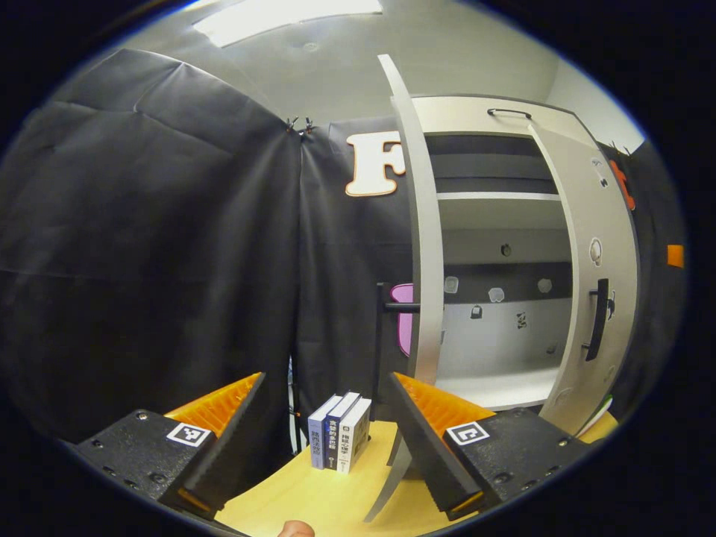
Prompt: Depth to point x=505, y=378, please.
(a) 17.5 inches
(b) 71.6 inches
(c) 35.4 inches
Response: (a)

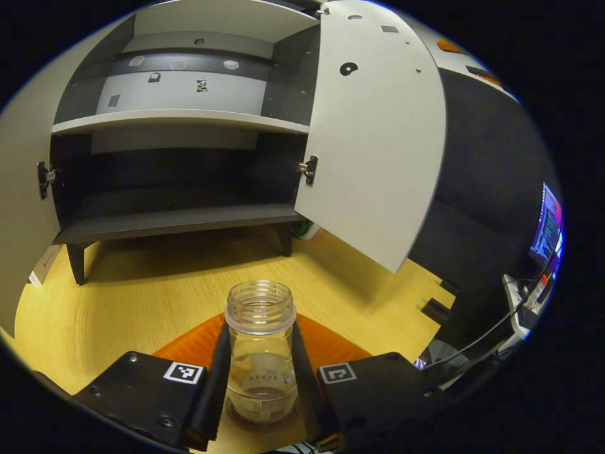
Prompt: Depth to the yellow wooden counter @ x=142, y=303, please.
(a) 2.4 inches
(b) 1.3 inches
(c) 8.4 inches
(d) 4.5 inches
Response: (c)

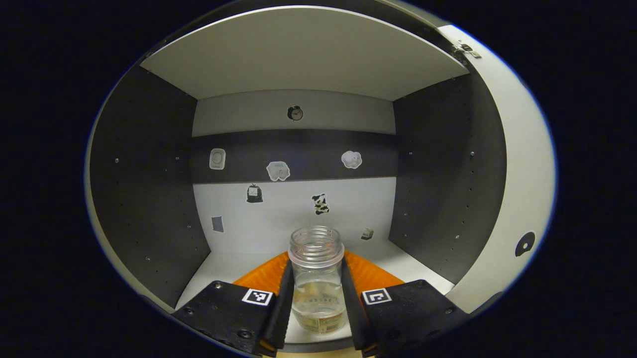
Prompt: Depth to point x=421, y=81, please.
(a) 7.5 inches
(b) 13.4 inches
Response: (a)

